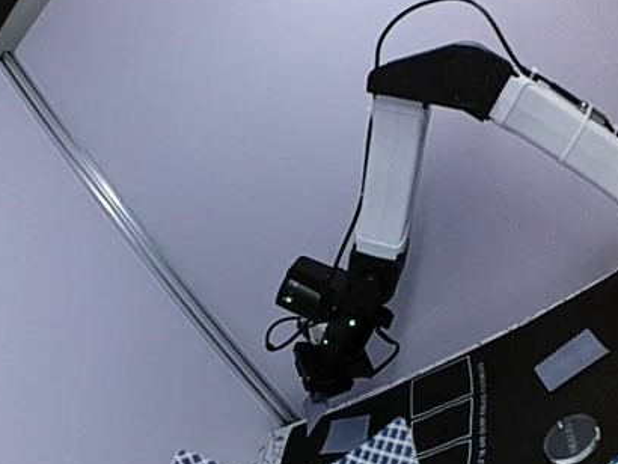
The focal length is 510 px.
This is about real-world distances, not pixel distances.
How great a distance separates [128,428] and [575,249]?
0.746 m

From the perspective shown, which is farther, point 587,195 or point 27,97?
point 27,97

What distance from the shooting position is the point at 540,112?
434 millimetres

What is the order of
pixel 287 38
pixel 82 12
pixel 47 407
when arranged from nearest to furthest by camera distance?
pixel 47 407, pixel 287 38, pixel 82 12

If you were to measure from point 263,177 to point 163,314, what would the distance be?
0.323 meters

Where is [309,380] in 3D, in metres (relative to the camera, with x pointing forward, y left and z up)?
(0.642, -0.002, -0.191)

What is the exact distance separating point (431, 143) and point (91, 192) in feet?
2.098

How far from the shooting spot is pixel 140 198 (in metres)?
0.930

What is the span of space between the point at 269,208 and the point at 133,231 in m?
0.285

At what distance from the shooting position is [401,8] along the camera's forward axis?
680 mm

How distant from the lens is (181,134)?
0.857 m

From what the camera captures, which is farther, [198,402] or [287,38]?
[198,402]

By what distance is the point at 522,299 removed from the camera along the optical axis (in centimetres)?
77.2

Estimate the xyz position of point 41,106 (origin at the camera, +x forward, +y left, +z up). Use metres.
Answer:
(0.909, 0.529, 0.257)

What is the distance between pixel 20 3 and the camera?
203.8 cm

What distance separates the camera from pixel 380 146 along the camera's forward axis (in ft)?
1.671

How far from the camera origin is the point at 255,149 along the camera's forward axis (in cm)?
82.6

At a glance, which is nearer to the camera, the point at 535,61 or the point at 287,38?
the point at 535,61

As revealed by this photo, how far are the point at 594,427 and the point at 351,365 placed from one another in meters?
0.317

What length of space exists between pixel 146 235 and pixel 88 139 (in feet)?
0.733

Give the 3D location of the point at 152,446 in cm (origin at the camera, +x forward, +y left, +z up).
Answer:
(74.3, 24.8, -34.1)

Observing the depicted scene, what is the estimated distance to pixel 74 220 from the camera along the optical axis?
87.7 centimetres

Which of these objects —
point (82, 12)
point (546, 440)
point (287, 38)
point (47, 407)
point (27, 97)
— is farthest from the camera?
point (27, 97)
